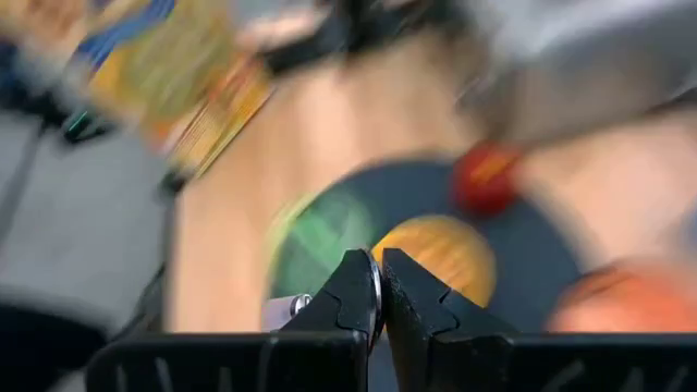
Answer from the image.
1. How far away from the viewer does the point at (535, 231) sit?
0.408 m
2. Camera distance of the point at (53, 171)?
2.057 m
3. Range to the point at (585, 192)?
0.415 m
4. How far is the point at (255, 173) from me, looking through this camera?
0.557 m
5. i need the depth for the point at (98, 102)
0.413 m
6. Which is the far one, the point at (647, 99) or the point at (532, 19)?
the point at (647, 99)
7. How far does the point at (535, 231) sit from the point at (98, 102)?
0.533 m
